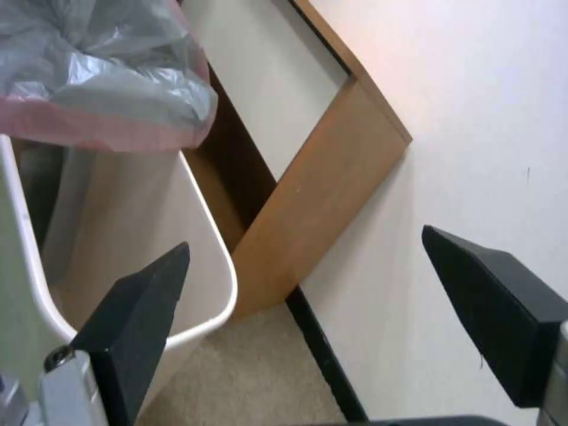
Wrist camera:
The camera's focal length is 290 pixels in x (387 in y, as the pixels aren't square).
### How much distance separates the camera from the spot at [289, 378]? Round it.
65 cm

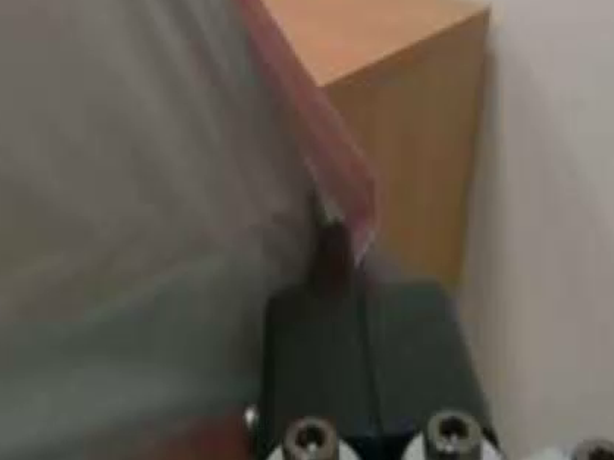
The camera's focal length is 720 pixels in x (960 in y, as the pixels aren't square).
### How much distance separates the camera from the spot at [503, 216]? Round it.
63 cm

